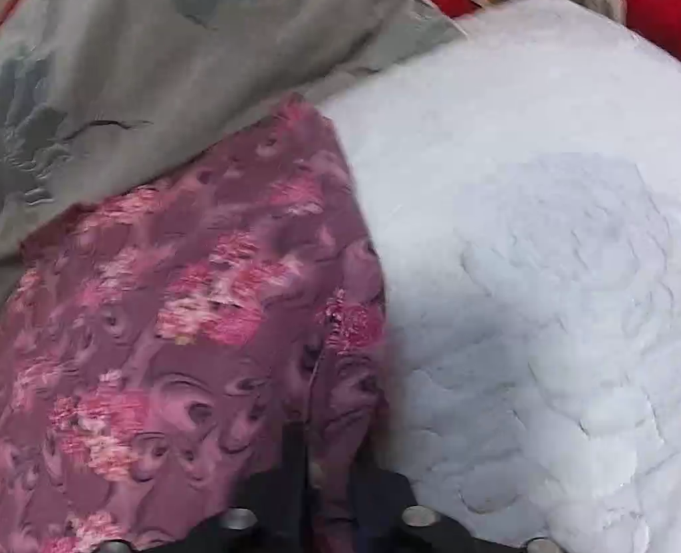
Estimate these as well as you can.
depth diff the spot at [138, 113] - the spot at [185, 469] = 144 mm
the bed cover @ [614, 309] distance from lens = 104 mm
real distance the bed cover @ [614, 309] to the spot at [378, 131] = 153 mm
the spot at [307, 323] range from camera = 140 mm
the spot at [571, 29] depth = 216 mm
